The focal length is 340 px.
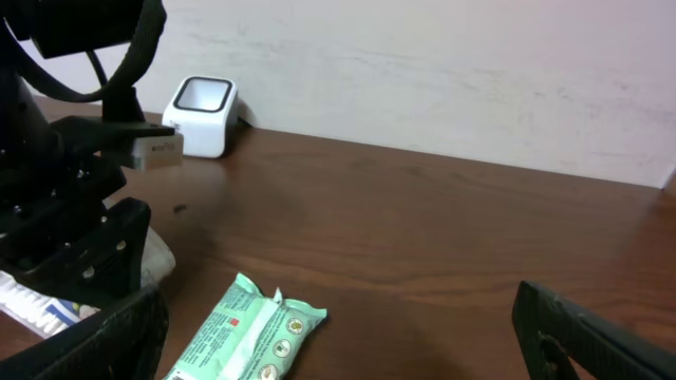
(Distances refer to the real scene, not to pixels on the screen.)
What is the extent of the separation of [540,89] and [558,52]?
0.06m

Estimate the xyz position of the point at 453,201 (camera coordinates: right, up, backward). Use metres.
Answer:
(0.165, -0.017, -0.478)

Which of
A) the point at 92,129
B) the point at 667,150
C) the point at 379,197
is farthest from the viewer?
the point at 667,150

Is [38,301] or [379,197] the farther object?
[379,197]

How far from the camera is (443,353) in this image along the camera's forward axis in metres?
0.27

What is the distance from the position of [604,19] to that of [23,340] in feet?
2.43

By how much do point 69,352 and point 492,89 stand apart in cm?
60.0

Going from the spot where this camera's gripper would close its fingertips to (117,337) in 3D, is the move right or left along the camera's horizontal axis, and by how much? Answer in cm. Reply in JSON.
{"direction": "left", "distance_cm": 4.8}

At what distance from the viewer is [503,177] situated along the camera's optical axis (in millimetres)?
561

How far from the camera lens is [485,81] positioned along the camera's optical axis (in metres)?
0.54

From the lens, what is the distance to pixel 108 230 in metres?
0.18

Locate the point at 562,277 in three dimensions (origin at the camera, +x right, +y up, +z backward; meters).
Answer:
(0.246, -0.096, -0.368)

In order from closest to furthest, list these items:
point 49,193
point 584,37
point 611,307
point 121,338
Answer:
point 121,338 < point 49,193 < point 611,307 < point 584,37

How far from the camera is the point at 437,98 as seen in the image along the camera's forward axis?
1.841 feet

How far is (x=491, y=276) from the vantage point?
1.166ft

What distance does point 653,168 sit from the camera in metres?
0.59

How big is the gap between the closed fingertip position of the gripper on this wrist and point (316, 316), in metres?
0.18

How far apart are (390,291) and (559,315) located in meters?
0.25

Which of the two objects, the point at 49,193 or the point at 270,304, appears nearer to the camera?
the point at 49,193

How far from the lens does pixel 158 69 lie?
0.58 meters

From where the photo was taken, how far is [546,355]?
0.08m

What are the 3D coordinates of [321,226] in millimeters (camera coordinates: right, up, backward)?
(-15, -43, -394)

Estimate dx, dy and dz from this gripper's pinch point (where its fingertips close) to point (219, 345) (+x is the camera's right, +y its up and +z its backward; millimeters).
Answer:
(-76, -68, -129)

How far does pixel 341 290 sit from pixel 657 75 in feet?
1.92

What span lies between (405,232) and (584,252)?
0.22 metres

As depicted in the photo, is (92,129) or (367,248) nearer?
(92,129)

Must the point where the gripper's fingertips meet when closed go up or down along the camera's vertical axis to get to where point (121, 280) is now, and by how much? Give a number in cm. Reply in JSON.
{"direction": "down", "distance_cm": 2.1}
